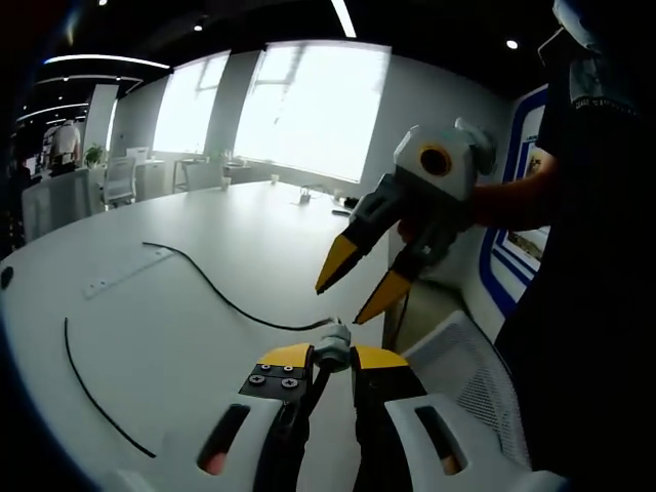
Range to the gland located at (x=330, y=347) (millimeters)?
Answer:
Looks like 106 mm.
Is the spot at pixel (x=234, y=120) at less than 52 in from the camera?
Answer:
no
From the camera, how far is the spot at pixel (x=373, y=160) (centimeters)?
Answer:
Depth: 219.5 cm.
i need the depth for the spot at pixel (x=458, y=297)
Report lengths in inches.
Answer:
91.3 in.
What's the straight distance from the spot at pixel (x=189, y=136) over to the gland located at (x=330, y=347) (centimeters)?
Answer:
approx 423.9 cm
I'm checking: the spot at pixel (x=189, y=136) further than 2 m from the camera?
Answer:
yes
